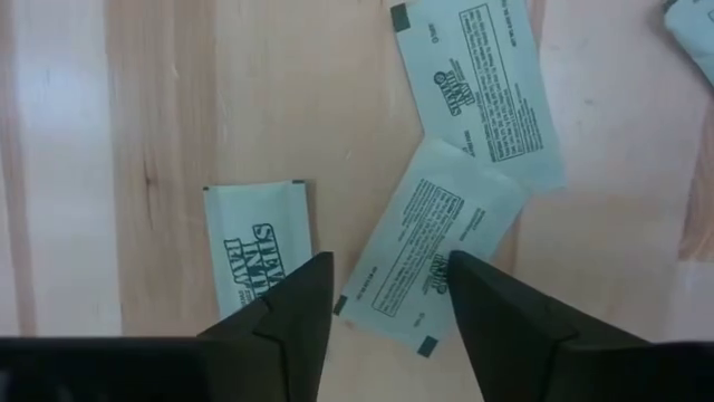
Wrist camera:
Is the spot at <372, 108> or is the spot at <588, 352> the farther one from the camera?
I'd go with the spot at <372, 108>.

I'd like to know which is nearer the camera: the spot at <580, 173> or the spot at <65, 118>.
The spot at <580, 173> sits closer.

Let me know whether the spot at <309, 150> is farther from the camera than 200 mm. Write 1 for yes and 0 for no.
0

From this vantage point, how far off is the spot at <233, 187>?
Its depth is about 117 mm.

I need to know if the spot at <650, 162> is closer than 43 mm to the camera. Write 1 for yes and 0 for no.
0

